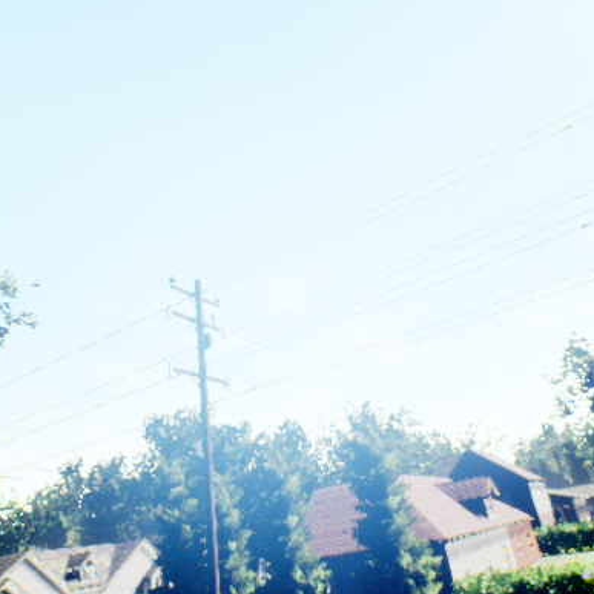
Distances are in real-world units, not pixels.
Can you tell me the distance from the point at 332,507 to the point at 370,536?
29.3 feet

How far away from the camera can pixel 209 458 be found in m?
12.9

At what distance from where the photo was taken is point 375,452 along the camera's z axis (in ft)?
88.5

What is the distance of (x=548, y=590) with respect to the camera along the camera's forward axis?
66.6ft

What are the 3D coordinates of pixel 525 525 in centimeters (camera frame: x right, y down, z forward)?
(2069, 2084, 4370)

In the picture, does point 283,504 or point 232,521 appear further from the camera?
point 232,521

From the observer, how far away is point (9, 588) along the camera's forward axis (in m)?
48.2

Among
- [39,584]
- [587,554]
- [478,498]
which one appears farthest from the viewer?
[39,584]

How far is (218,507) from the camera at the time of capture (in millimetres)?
31408

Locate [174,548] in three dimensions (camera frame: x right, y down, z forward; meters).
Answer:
(-7.94, 16.46, 31.76)

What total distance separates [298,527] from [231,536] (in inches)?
194

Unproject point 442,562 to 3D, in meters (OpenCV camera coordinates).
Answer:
(7.82, 14.31, 25.92)

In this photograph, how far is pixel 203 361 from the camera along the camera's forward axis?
1407cm

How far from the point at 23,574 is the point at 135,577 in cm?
1440

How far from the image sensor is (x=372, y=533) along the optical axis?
81.4 ft

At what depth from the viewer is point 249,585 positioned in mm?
29434

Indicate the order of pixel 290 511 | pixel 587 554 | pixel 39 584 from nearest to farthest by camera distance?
pixel 290 511
pixel 587 554
pixel 39 584

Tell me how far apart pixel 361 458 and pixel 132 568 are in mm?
48536

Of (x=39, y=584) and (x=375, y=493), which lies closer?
(x=375, y=493)

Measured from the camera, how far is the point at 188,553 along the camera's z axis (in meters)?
32.1

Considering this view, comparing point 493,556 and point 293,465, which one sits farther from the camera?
point 493,556

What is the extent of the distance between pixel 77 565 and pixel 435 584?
46.7 m

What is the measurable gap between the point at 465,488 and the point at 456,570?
38.8 ft
